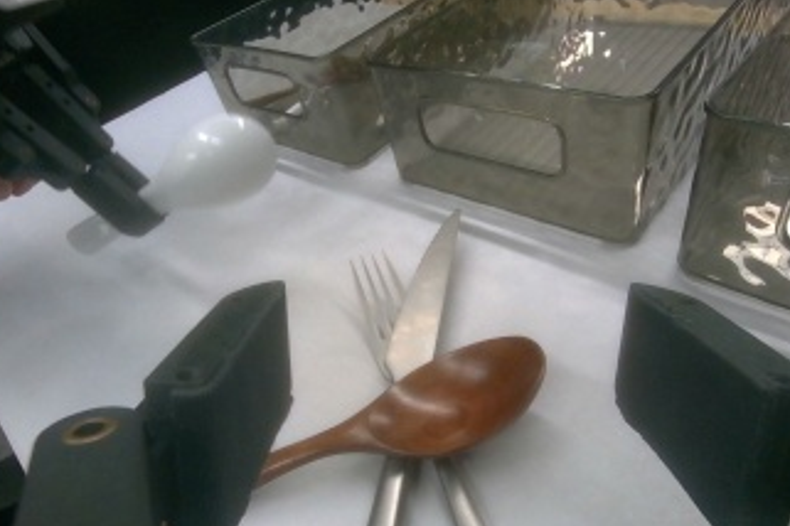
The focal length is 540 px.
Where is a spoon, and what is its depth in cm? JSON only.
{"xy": [454, 401], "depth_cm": 18.2}
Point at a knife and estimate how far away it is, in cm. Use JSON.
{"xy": [414, 335], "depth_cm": 22.8}
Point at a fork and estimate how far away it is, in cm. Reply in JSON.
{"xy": [382, 291], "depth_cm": 26.8}
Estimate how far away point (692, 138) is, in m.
0.263
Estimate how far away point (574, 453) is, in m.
0.188
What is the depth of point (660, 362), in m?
0.089
